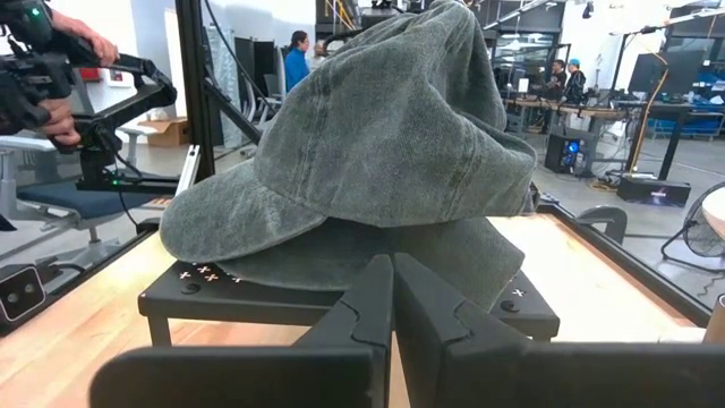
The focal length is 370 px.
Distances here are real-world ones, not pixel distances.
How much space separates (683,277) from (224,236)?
305.2cm

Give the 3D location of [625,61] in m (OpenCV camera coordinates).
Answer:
(3.197, -1.737, 4.359)

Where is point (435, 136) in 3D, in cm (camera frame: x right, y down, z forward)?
(3.1, -2.9, 15.0)

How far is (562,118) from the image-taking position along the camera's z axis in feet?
16.582

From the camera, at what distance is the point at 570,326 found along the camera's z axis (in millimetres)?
401

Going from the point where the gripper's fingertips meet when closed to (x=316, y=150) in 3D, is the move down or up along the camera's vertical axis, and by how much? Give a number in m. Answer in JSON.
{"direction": "up", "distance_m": 0.044}

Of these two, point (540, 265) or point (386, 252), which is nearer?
point (386, 252)

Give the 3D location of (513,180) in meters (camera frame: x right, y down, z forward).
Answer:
(0.063, -0.011, 0.149)

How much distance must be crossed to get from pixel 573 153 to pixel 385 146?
17.209ft

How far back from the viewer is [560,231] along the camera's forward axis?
26.08 inches

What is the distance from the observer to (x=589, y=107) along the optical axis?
449.9 cm

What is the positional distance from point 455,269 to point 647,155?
561.1 cm

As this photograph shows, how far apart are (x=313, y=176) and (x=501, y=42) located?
18.973 ft

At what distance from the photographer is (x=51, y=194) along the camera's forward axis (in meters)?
1.524

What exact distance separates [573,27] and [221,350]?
5986 mm

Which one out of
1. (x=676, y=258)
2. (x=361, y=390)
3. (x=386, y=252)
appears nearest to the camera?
(x=361, y=390)

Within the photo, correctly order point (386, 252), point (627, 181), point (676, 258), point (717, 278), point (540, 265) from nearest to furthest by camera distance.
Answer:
1. point (386, 252)
2. point (540, 265)
3. point (717, 278)
4. point (676, 258)
5. point (627, 181)

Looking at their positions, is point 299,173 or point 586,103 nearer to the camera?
point 299,173

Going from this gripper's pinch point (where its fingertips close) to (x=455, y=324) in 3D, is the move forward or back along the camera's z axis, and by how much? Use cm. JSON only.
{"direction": "back", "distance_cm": 4.4}

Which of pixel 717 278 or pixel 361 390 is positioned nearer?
pixel 361 390

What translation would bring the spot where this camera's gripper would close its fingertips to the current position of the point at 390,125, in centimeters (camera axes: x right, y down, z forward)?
(0.3, -5.3, 4.8)

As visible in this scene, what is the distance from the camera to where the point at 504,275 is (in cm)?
17.7

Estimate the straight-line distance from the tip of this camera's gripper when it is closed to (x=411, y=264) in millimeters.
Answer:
15

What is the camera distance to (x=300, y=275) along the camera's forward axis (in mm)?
199

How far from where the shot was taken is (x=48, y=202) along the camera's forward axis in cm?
152.0

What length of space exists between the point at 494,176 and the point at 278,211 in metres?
0.103

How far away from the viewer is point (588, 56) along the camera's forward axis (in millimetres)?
4722
